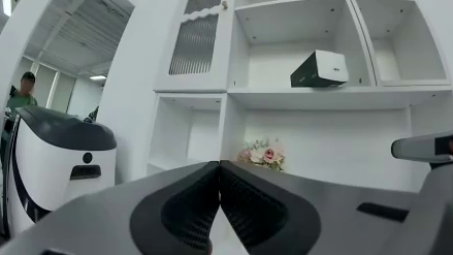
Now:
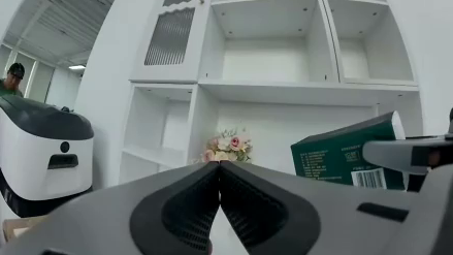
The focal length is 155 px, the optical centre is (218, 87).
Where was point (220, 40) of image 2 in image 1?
[244, 46]
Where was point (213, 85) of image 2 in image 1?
[240, 93]
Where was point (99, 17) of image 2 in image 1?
[118, 28]
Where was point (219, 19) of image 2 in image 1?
[243, 24]
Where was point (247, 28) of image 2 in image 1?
[271, 32]
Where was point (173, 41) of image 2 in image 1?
[198, 50]
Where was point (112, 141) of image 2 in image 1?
[137, 153]
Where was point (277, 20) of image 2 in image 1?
[302, 22]
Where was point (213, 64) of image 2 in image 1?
[239, 71]
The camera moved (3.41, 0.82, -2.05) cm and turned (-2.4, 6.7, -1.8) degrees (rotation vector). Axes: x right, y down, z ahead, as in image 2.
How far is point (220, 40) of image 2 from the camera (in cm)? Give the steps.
In image 1: (244, 46)
Lens distortion: small
With the camera's turn undone = (244, 46) rotated by (2.4, -6.7, 1.8) degrees = (227, 40)
Shift in x = 227 − 220 = 7 px, too small to triangulate
Estimated depth ≈ 67.0 cm
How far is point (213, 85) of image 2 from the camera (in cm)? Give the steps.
In image 1: (240, 93)
Lens distortion: small
With the camera's turn undone = (240, 93) rotated by (2.4, -6.7, 1.8) degrees = (222, 87)
Shift in x = 222 − 213 = 9 px, too small to triangulate
Estimated depth ≈ 47.1 cm
